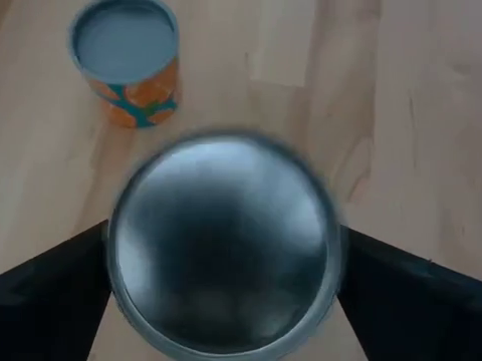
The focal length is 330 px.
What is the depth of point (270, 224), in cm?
8.5
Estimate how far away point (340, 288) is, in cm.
9.4
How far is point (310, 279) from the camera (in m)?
0.082
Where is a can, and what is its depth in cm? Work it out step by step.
Pixel: (123, 31)
Edge pixels: (76, 64), (178, 63)
Apparent span = sqrt((178 - 76)**2 + (64 - 63)**2) = 102 px
Actual span ~ 5.8 cm
Distance = focal length * actual span / apparent span = 330 * 5.8 / 102 = 18.8 cm
